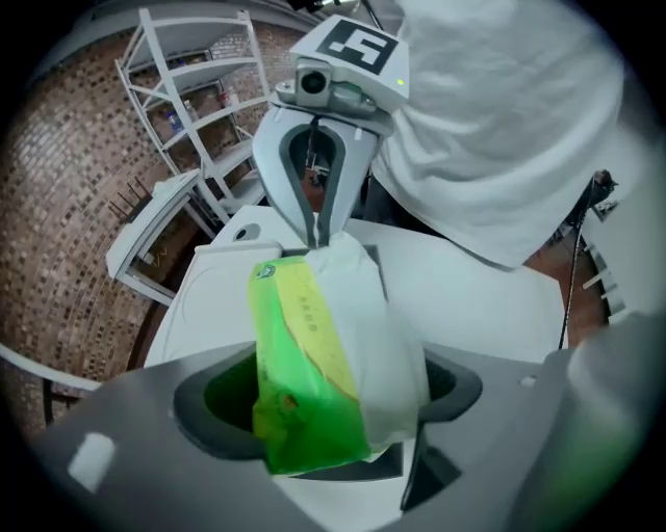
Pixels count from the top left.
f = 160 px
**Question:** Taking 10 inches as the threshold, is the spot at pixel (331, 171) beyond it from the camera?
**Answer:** no

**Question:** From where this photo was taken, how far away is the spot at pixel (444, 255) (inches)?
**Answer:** 9.3 inches

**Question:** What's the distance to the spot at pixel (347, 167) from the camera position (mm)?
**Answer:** 107 millimeters

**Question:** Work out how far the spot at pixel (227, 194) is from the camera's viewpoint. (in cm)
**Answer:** 107.5 centimeters

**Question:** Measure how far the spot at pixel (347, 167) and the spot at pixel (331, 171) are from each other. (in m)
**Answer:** 0.013 meters

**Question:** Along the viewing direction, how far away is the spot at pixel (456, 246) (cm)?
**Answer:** 24.3 centimeters

